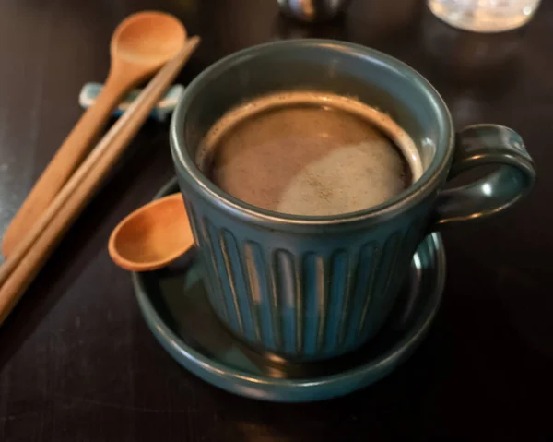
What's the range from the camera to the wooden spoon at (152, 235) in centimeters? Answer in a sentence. The wooden spoon at (152, 235) lies at roughly 31.4 cm from the camera.
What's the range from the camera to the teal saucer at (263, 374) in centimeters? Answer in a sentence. The teal saucer at (263, 374) lies at roughly 28.3 cm from the camera.
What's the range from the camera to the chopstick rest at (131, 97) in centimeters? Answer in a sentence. The chopstick rest at (131, 97) lies at roughly 37.1 cm from the camera.
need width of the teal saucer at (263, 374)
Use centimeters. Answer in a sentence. The width across the teal saucer at (263, 374) works out to 9.4 cm.
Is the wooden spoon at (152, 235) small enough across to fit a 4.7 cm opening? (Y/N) Y
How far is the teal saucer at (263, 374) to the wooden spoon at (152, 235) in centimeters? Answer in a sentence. The teal saucer at (263, 374) and the wooden spoon at (152, 235) sit about 7.0 cm from each other.
